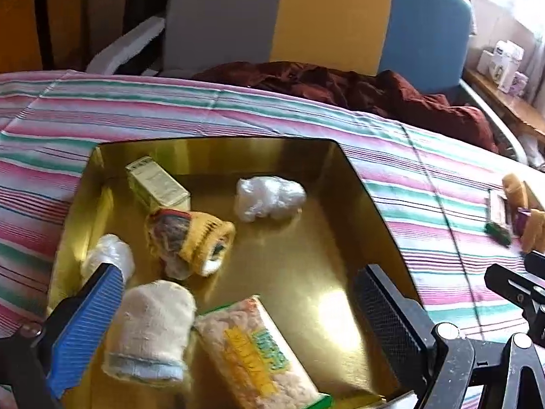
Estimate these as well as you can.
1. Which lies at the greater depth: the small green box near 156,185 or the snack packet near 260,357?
The small green box, I'd say.
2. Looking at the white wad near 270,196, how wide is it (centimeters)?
Something like 4 cm.
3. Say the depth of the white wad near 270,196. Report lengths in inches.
Approximately 11 in.
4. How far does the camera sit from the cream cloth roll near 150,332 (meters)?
0.17 m or so.
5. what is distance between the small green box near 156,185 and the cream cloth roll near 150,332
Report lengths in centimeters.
Best guess: 15 cm.
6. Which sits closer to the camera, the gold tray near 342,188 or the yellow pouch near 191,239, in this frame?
The yellow pouch is closer.
